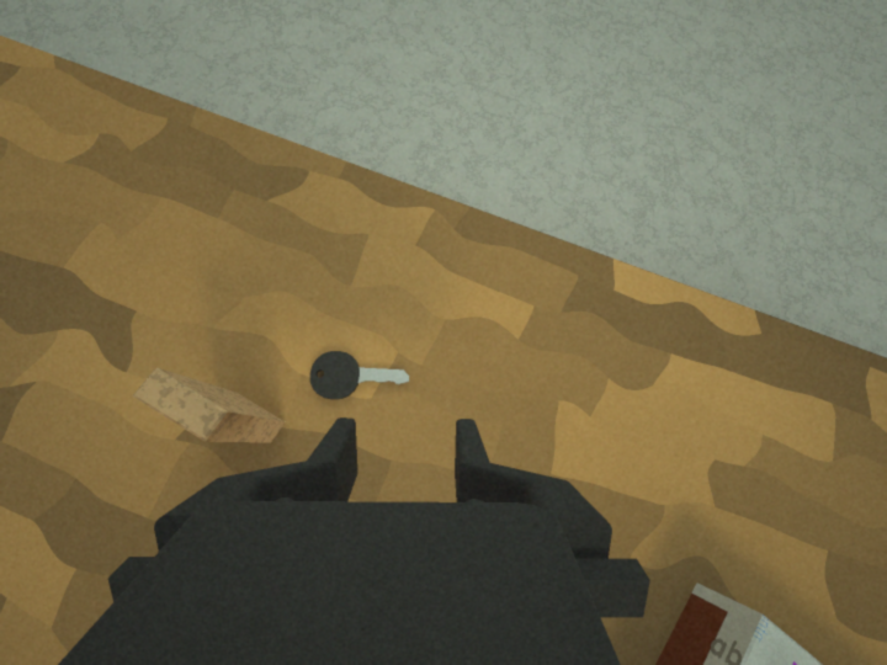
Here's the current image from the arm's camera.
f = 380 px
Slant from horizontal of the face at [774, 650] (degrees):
0
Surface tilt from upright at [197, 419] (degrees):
90
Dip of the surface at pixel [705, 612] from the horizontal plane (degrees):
90
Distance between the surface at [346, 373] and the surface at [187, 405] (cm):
7
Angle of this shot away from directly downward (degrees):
17
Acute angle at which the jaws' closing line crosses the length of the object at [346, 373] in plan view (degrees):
7
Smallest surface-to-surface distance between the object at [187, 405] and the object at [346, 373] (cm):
2
